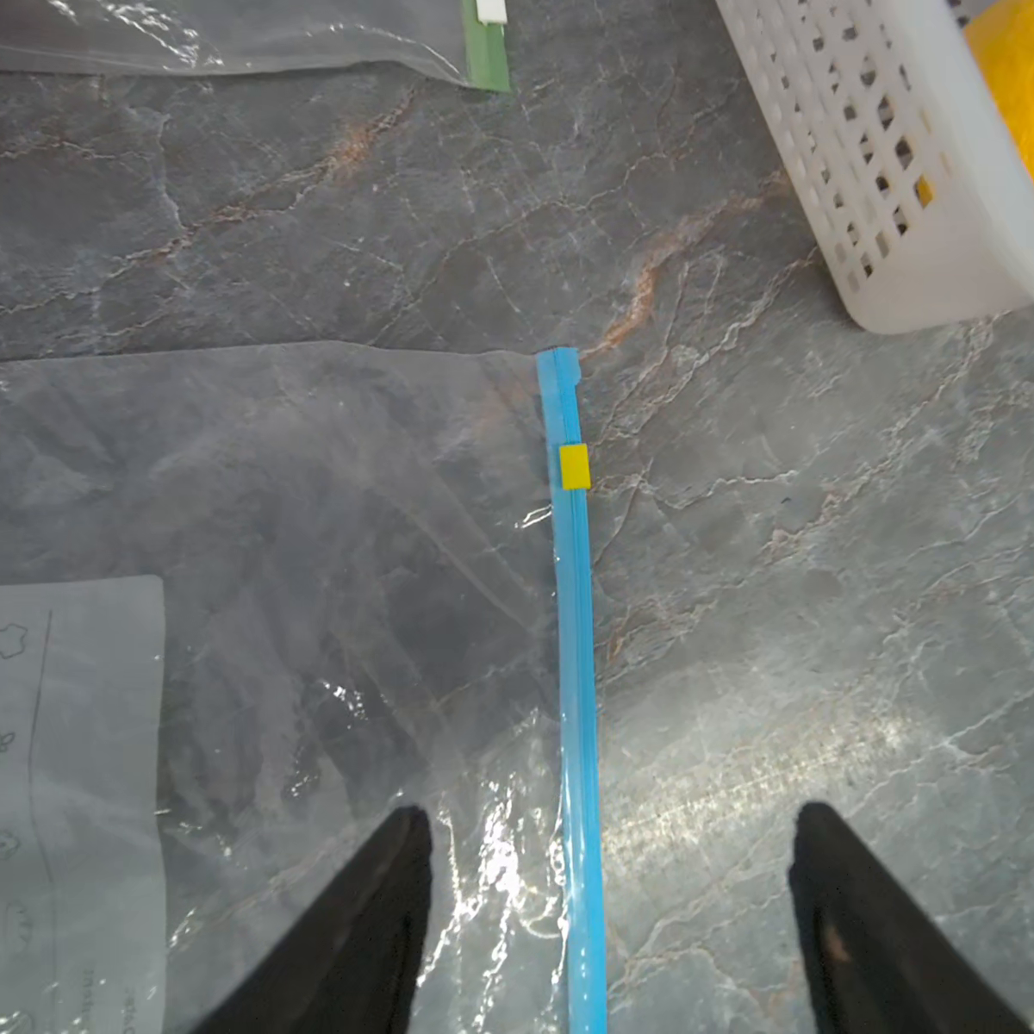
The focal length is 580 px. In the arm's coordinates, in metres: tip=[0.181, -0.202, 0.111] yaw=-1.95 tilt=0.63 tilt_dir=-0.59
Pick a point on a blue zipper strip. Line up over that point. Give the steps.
Blue zipper strip: at (560, 364)
Spot straight below the gripper: (554, 718)
Error right in the picture ≈ 0.001 m
Error up in the picture ≈ 0.112 m
Picture right, in the arm's axes = (cos(yaw), sin(yaw)) = (cos(-1.95), sin(-1.95)) = (-0.370, -0.929)
Picture up, in the arm's axes = (-sin(yaw), cos(yaw)) = (0.929, -0.370)
Move = error right × picture right + error up × picture up = 0.001 × (-0.370, -0.929) + 0.112 × (0.929, -0.370) = (0.104, -0.042) m
New position = tip + move = (0.181, -0.202) + (0.104, -0.042) = (0.285, -0.244) m
Length of the move = √(0.104² + (-0.042)²) = 0.112 m
Lined up before the move (within 0.02 m)? 0.112 ≥ 0.02, so no
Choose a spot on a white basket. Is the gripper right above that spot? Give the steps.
White basket: at (928, 256)
Spot straight below the gripper: (554, 718)
Error right in the picture ≈ 0.092 m
Error up in the picture ≈ 0.120 m
Picture right, in the arm's axes = (cos(yaw), sin(yaw)) = (cos(-1.95), sin(-1.95)) = (-0.370, -0.929)
Picture up, in the arm's axes = (-sin(yaw), cos(yaw)) = (0.929, -0.370)
Move = error right × picture right + error up × picture up = 0.092 × (-0.370, -0.929) + 0.120 × (0.929, -0.370) = (0.077, -0.130) m
New position = tip + move = (0.181, -0.202) + (0.077, -0.130) = (0.258, -0.332) m
Length of the move = √(0.077² + (-0.130)²) = 0.151 m
Lined up (within 0.02 m)? 0.151 ≥ 0.02, so no
